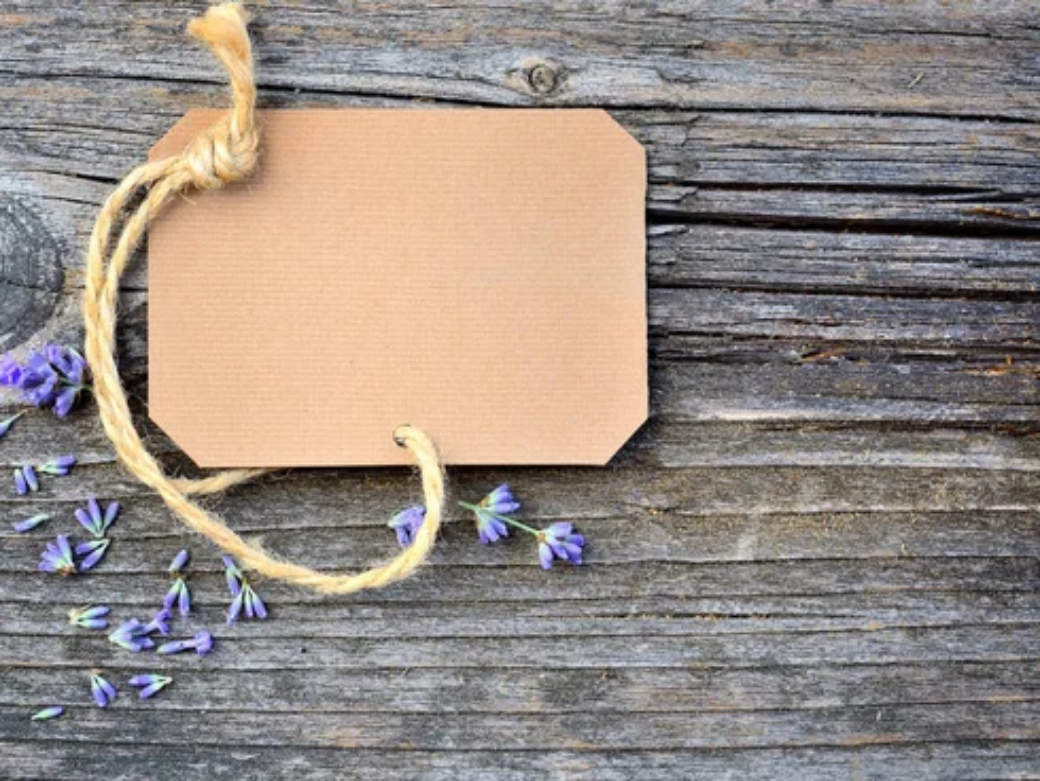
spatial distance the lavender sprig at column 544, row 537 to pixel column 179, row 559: 8.4cm
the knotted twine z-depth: 41.9cm
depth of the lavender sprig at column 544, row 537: 43.0cm
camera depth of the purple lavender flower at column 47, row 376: 42.8cm
